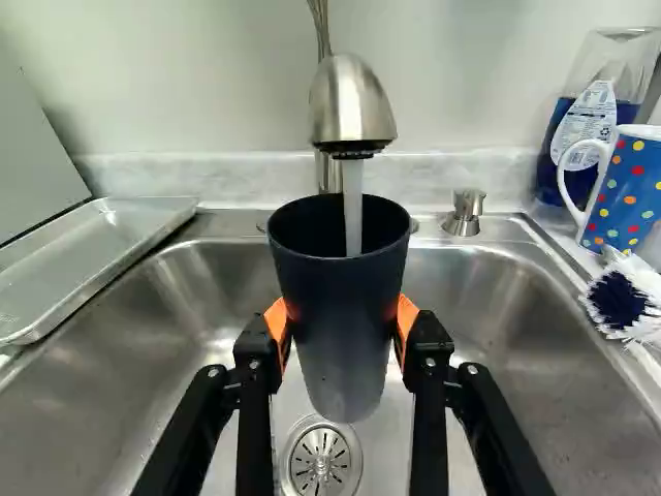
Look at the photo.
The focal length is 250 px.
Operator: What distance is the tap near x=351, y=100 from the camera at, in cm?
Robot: The tap near x=351, y=100 sits about 13.0 cm away.
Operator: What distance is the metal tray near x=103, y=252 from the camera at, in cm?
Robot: The metal tray near x=103, y=252 sits about 37.2 cm away.
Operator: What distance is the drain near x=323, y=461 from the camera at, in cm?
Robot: The drain near x=323, y=461 sits about 34.7 cm away.
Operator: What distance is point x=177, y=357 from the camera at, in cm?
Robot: Point x=177, y=357 sits about 40.2 cm away.
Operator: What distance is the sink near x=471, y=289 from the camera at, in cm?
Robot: The sink near x=471, y=289 sits about 36.4 cm away.
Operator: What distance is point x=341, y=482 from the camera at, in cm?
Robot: Point x=341, y=482 sits about 32.7 cm away.
